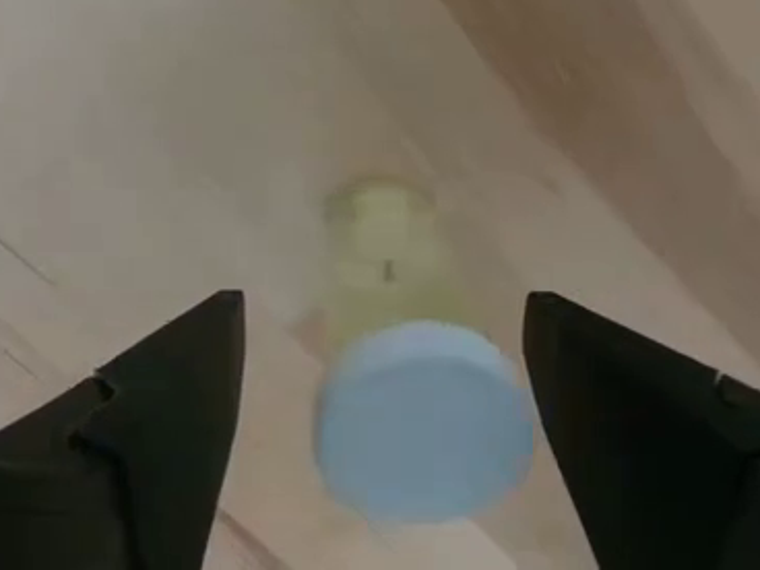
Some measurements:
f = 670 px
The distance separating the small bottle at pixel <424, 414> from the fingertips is 3.3 cm.
